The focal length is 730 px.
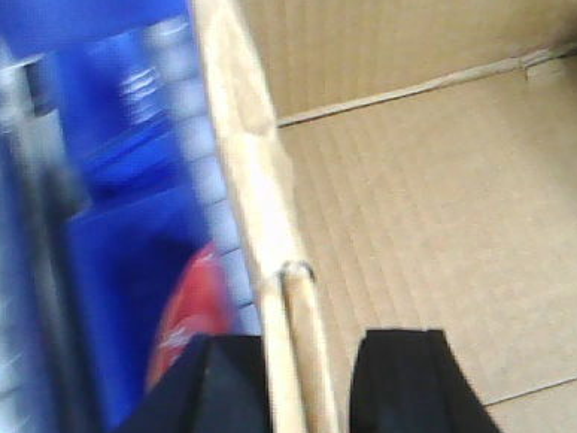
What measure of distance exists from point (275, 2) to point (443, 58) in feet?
0.325

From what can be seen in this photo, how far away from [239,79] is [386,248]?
0.689 ft

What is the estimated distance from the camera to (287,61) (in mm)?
309

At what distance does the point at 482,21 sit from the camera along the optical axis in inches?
12.59

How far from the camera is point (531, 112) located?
35.1cm

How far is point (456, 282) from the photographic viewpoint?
1.021 ft

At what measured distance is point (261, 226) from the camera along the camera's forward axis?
110mm

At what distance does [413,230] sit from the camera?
0.324m

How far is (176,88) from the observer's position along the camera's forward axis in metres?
0.505

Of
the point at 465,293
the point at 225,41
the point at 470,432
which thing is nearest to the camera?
the point at 470,432

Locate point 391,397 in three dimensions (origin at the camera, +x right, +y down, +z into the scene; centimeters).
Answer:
(1.3, 2.3, 9.4)

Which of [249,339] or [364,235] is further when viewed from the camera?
[364,235]

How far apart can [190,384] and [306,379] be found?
0.015 metres

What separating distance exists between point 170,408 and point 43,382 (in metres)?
0.332

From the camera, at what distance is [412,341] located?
4.18 inches

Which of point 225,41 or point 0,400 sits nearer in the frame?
point 225,41

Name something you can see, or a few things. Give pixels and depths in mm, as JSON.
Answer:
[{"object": "carton", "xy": [516, 215], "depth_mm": 325}]

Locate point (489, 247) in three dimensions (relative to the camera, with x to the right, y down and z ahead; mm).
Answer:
(86, 13, 318)
